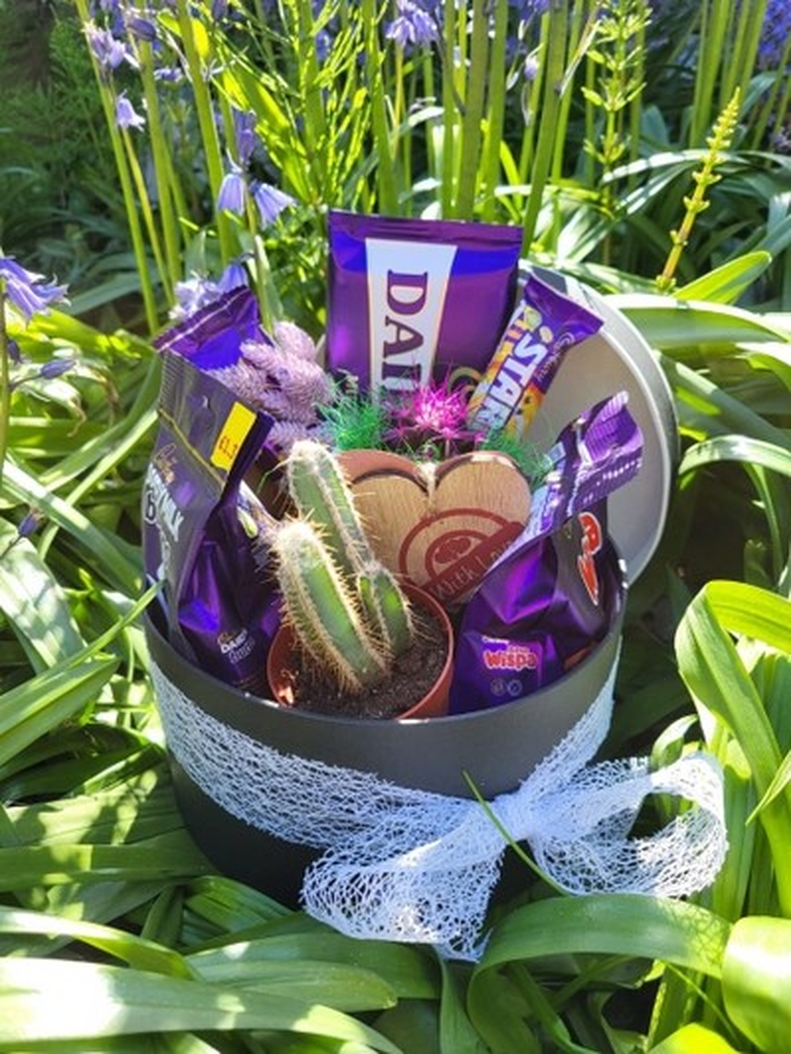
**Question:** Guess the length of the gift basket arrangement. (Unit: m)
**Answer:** 0.283m

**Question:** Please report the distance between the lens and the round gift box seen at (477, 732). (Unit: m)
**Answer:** 0.703m

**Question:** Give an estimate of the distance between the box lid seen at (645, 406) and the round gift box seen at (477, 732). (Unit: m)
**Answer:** 0.204m

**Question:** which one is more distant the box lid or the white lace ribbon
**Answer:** the box lid

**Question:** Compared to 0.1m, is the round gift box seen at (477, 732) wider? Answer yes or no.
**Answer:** yes

